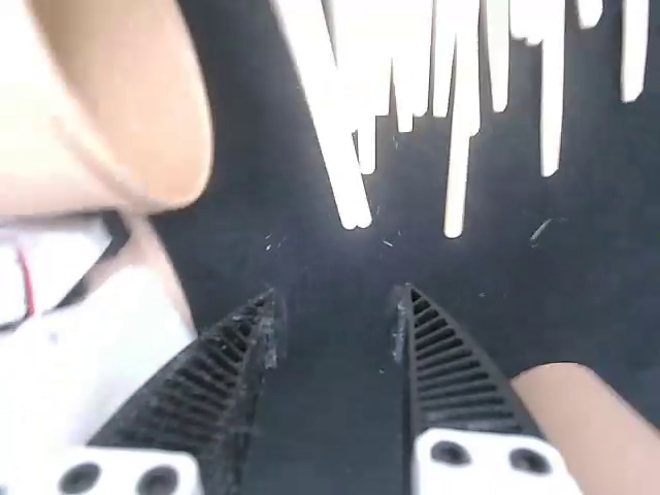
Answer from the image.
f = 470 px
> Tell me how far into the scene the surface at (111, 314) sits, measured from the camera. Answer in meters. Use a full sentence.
The surface at (111, 314) sits 0.164 meters from the camera.
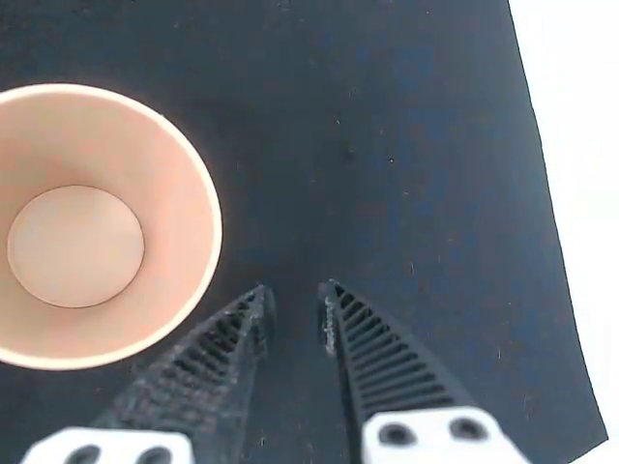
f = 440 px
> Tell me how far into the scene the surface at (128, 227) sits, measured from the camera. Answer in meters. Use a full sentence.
The surface at (128, 227) sits 0.216 meters from the camera.
